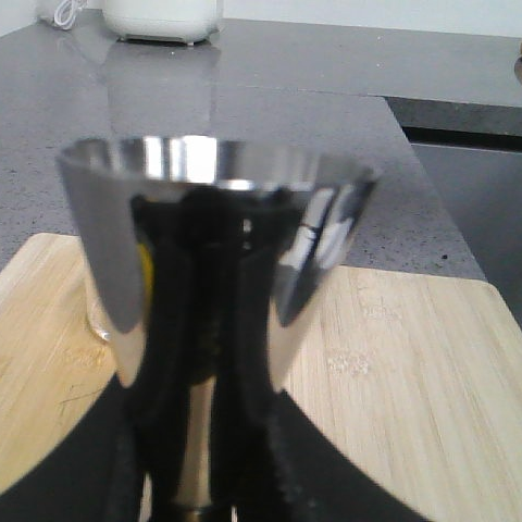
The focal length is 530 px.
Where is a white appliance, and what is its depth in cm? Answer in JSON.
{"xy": [168, 21], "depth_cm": 93.6}
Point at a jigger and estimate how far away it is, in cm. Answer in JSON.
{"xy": [213, 238], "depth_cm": 6.3}
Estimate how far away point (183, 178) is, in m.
0.125
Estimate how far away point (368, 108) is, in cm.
67.6
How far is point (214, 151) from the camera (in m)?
0.127
